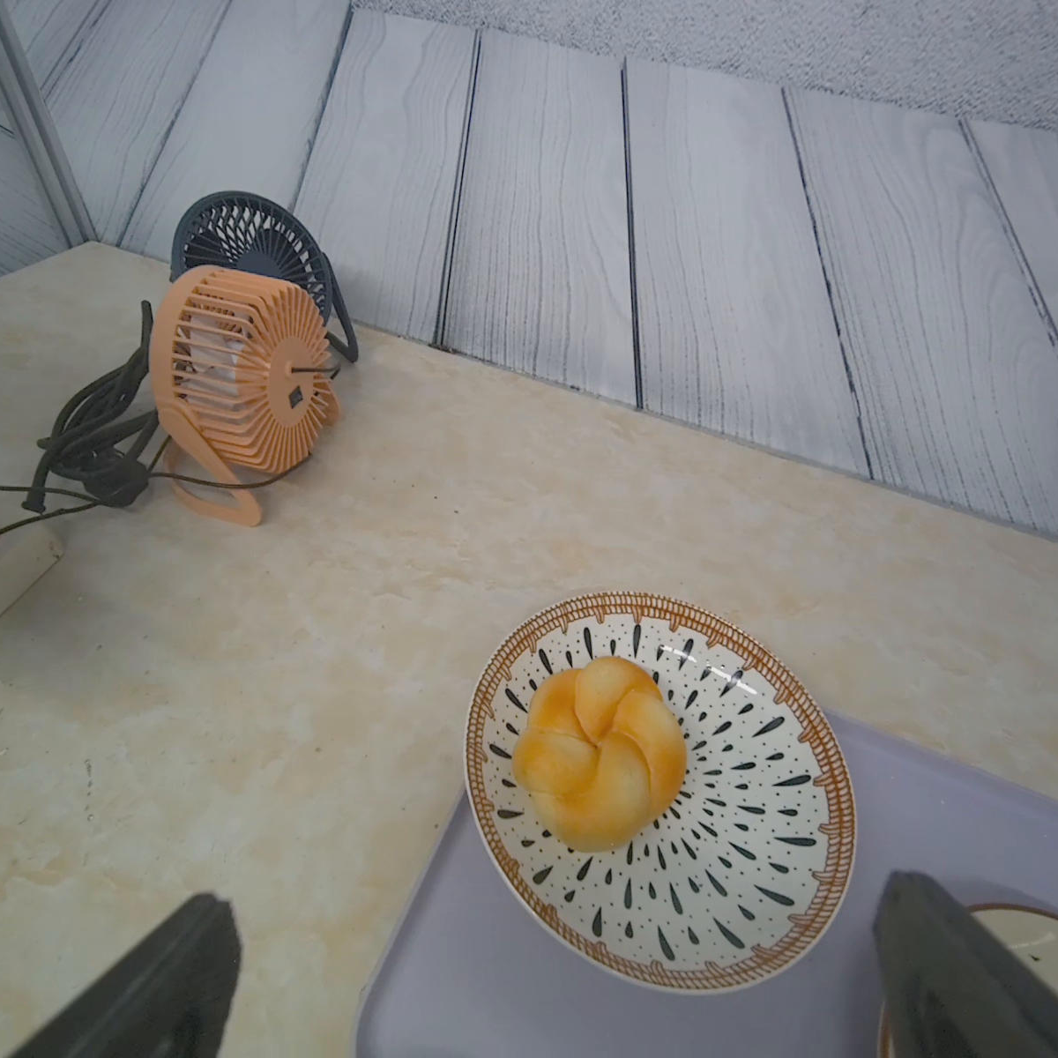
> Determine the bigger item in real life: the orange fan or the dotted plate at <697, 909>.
dotted plate
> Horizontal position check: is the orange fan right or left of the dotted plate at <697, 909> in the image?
left
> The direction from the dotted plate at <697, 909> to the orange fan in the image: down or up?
up
